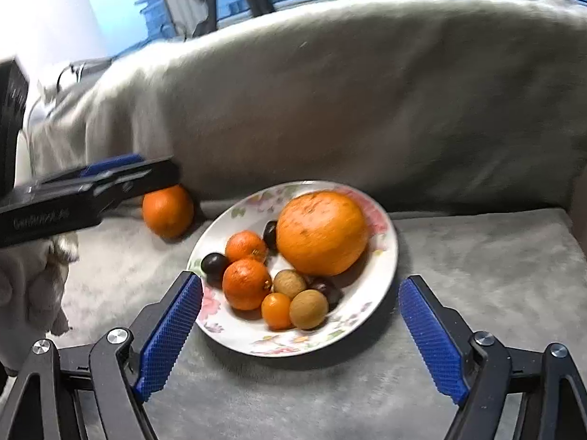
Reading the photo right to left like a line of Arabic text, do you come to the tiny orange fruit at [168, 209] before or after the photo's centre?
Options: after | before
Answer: after
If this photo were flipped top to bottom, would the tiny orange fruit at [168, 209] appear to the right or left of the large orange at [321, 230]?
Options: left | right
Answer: left
